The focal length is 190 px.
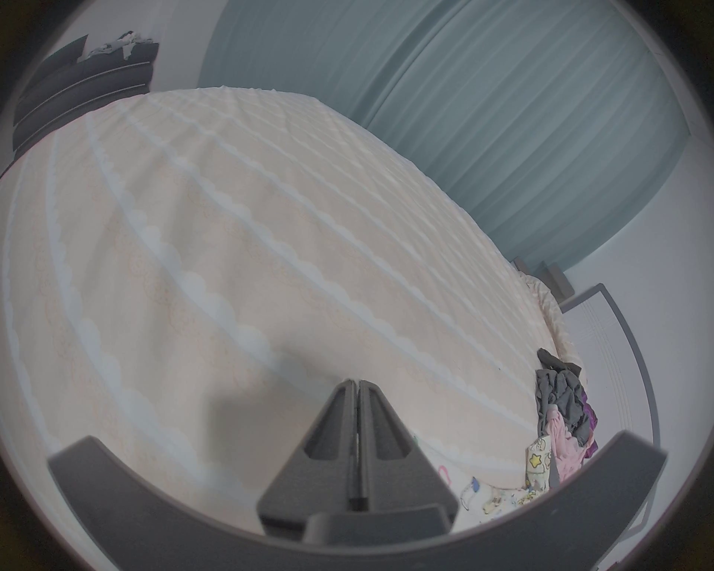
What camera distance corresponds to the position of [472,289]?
13.38 inches

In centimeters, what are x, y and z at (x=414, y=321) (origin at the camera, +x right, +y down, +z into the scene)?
(6.3, 3.9, 20.1)

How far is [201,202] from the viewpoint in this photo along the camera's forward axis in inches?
5.39

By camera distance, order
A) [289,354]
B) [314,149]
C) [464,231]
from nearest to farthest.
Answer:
[289,354] → [314,149] → [464,231]

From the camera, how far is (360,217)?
0.839 feet

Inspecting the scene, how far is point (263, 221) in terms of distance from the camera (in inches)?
6.49

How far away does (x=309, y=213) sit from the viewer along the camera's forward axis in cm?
20.4

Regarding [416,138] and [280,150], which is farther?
[416,138]

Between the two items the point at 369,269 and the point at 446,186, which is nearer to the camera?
the point at 369,269

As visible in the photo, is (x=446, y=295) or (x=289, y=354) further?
(x=446, y=295)

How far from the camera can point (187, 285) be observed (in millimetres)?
103

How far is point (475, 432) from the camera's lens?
16.0 centimetres

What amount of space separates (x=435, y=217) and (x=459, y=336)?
33.5 centimetres

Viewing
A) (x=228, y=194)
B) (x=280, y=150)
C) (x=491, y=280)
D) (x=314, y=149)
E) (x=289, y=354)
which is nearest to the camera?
(x=289, y=354)

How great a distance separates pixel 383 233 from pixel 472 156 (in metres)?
1.07

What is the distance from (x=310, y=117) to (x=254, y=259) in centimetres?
56.8

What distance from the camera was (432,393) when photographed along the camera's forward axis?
16.2 cm

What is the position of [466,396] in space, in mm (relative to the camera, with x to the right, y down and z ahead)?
(127, 127, 183)

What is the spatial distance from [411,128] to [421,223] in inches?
36.05

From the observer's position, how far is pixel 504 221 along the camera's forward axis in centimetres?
100.7

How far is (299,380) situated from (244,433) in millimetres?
46

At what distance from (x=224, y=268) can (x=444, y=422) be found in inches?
9.07

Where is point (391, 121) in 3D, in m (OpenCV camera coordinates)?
(0.201, -0.920, 0.870)
